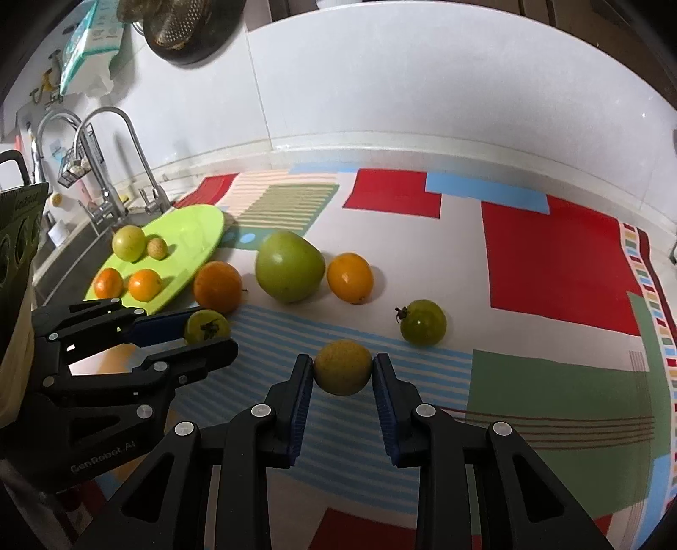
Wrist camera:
[request] Check the photo: how much farther is the spot at (222,150) than the spot at (485,323)?
[reply] ~22.4cm
[request] Can you tell how far the spot at (309,187) is from the camera?
[reply] ~31.8cm
[request] I'm wondering how far the spot at (259,381) is from the spot at (309,187).
[reply] ~25.4cm
